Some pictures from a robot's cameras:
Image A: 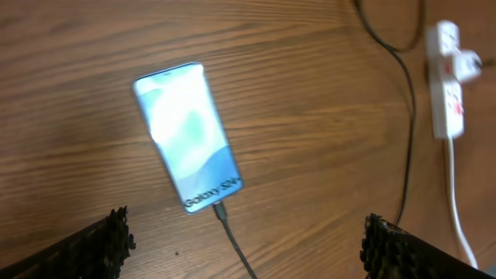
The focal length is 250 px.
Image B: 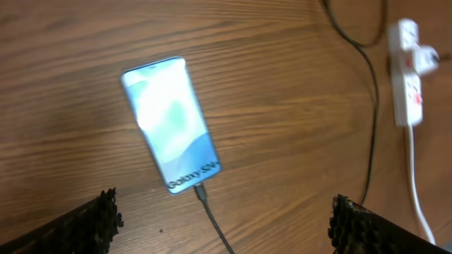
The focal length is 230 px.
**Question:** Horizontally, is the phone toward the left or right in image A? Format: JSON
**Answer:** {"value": "left"}

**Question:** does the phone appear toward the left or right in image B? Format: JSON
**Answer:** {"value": "left"}

